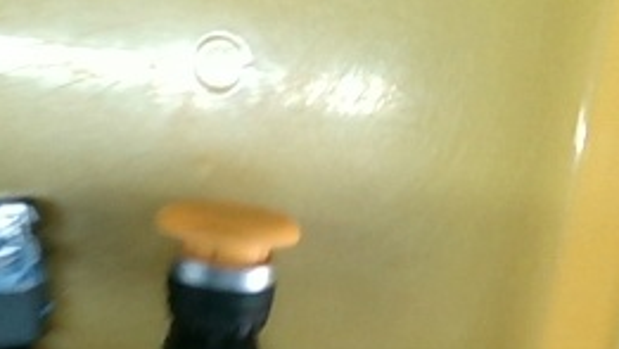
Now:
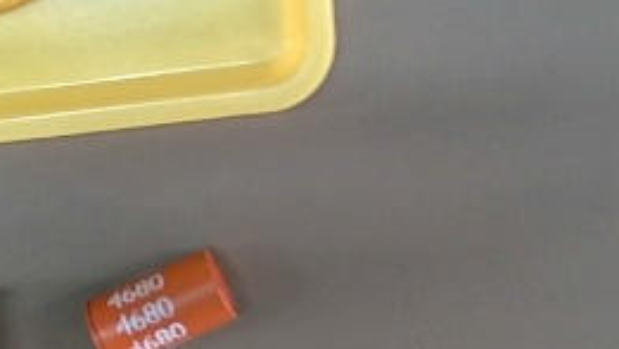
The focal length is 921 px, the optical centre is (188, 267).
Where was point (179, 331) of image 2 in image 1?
out of view
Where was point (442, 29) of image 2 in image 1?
out of view
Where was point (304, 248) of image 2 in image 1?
out of view
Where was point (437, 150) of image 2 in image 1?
out of view
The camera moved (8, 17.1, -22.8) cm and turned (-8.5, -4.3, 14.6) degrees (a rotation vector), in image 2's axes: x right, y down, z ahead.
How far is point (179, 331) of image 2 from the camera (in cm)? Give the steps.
In image 1: out of view, so can't triangulate
Depth ≈ 53.3 cm
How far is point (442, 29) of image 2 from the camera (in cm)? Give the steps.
In image 1: out of view, so can't triangulate
Depth ≈ 51.5 cm
